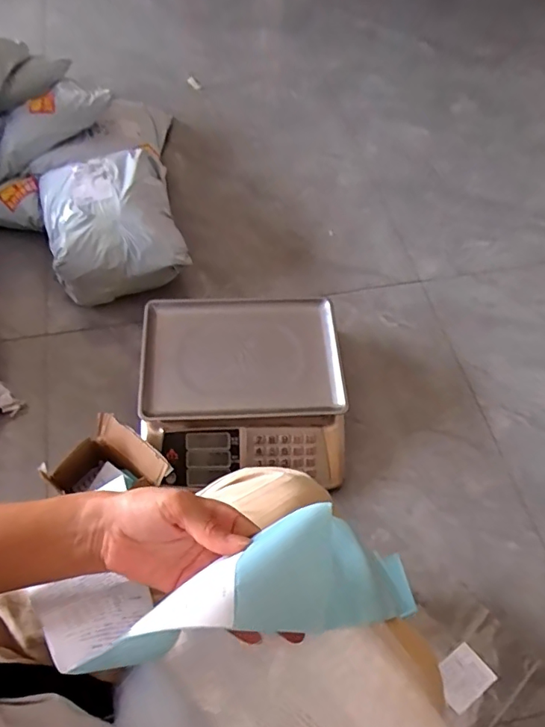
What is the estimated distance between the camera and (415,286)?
1094 millimetres

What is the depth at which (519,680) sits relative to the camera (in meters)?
0.696

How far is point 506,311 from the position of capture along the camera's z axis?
1.068 metres

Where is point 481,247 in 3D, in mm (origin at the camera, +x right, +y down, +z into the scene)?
(447, -243, 1147)

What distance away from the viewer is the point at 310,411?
2.677 ft

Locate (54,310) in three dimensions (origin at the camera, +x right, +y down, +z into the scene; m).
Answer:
(-0.447, -0.106, 1.012)

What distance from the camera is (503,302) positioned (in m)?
1.082

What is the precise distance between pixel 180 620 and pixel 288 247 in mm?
960

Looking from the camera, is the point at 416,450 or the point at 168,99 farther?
the point at 168,99

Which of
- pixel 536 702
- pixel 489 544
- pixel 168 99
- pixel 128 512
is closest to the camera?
pixel 128 512

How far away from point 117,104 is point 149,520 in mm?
1032

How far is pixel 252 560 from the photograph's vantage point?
294 mm

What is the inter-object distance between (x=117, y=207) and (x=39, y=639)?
0.766 m

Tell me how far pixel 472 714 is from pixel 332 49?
1508 millimetres

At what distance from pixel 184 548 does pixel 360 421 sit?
1.946 ft

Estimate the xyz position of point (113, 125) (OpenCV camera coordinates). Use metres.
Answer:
(-0.342, -0.504, 1.108)

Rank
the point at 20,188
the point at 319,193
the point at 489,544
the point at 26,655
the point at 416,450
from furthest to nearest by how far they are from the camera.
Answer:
the point at 319,193 > the point at 20,188 > the point at 416,450 > the point at 489,544 > the point at 26,655

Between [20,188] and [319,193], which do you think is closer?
[20,188]

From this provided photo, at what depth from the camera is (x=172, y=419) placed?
79.8 centimetres

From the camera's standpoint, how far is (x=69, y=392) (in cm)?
93.1

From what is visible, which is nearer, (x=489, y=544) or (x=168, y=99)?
(x=489, y=544)

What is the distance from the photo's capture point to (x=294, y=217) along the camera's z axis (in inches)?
45.99

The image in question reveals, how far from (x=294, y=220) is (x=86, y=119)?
48.4 cm
